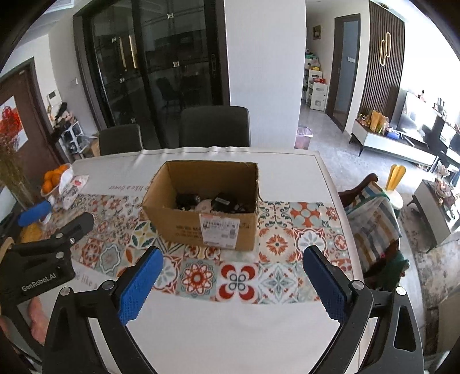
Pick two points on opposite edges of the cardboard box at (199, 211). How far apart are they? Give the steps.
Actual size ≈ 20.3 cm
Endpoints: (198, 245), (202, 160)
Size in the image = √((202 - 198)² + (245 - 160)²) = 85 px
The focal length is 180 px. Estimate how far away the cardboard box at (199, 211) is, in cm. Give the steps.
Distance = focal length × actual size / size in the image = 180 × 20.3 / 85 = 43.0 cm
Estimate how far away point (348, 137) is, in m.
2.19
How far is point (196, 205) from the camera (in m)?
0.48
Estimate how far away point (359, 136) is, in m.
1.83
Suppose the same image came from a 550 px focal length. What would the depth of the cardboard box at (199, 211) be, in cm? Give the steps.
Distance = focal length × actual size / size in the image = 550 × 20.3 / 85 = 131.4 cm
